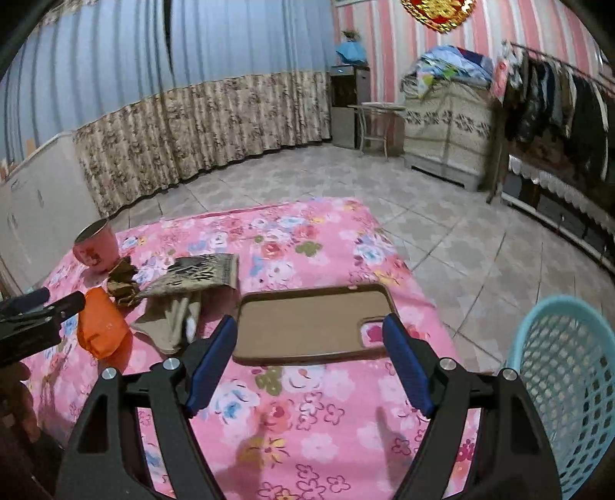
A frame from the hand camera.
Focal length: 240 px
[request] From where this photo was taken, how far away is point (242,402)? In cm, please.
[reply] It's about 14.9 cm away.
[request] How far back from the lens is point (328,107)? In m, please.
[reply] It's about 2.517 m away.
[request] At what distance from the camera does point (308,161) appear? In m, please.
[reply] Its depth is about 2.172 m.
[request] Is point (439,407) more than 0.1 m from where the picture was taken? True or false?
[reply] False.
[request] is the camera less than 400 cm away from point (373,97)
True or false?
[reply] True.
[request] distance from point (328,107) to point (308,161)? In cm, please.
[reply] Around 100.2 cm, point to point.
